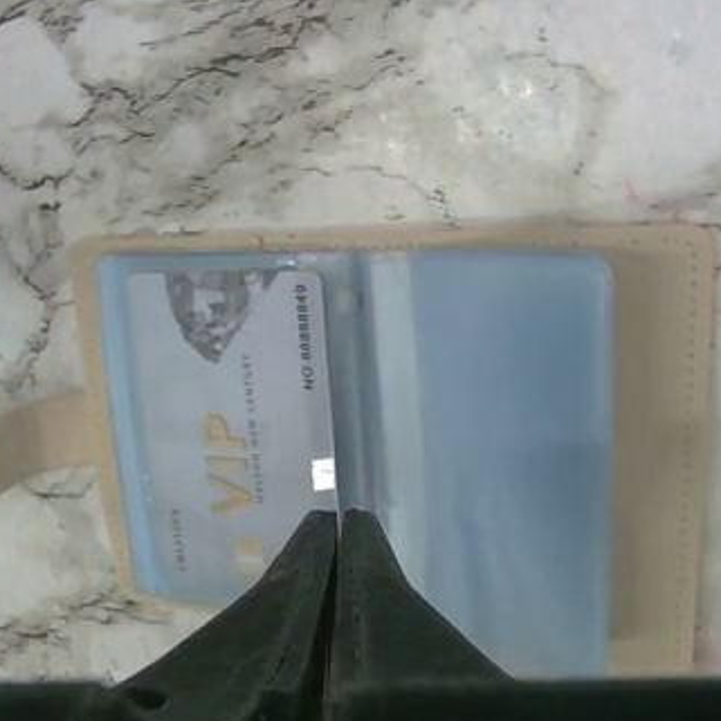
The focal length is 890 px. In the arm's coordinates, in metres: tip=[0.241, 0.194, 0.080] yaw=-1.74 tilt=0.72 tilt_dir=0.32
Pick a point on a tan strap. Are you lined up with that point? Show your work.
Tan strap: pixel (43, 434)
Going straight down, the gripper lands at: (447, 444)
Offset right in the image ≈ -0.118 m
Offset up in the image ≈ -0.009 m
Image right, in the arm's axes = (cos(yaw), sin(yaw)) = (cos(-1.74), sin(-1.74)) = (-0.168, -0.986)
Image up, in the arm's axes = (-sin(yaw), cos(yaw)) = (0.986, -0.168)
Move = offset right × image right + offset up × image up = -0.118 × (-0.168, -0.986) + (-0.009) × (0.986, -0.168) = (0.011, 0.118) m
Goal = tip + move = (0.241, 0.194) + (0.011, 0.118) = (0.252, 0.312) m
Distance to move = √(0.011² + 0.118²) = 0.119 m
Lined up (within 0.02 m)? 0.119 ≥ 0.02, so no
